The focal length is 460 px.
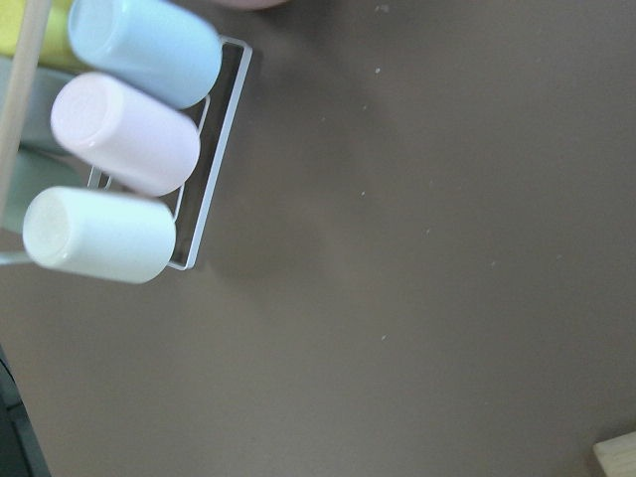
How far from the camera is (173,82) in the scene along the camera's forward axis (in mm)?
281

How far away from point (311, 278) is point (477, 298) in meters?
0.15

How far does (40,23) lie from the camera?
0.769 feet

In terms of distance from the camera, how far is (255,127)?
0.44 m

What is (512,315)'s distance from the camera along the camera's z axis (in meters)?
0.39

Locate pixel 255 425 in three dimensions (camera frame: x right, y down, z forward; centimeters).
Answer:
(-6.2, 18.2, 45.5)

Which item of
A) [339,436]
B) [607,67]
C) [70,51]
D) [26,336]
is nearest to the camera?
[70,51]

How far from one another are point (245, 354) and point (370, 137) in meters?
0.24

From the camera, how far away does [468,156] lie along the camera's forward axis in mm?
395

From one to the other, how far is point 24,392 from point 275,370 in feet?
1.01

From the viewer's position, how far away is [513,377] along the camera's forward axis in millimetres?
393

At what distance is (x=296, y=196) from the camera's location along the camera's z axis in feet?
1.43

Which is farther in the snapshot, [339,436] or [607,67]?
[339,436]

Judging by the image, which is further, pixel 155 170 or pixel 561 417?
pixel 561 417

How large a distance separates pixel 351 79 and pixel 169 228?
217 millimetres

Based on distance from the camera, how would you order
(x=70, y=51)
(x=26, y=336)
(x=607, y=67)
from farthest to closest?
(x=26, y=336), (x=607, y=67), (x=70, y=51)

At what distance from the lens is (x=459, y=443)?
0.41m

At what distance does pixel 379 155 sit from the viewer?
41.3 cm

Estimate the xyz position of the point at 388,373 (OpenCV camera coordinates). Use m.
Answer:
(0.063, 0.120, 0.420)

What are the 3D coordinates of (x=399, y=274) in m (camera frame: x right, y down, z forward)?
(0.073, 0.030, 0.413)

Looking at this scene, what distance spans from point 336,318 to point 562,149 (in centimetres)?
24.0

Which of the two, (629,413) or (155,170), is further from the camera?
(629,413)

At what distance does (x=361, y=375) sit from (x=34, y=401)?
1.245ft
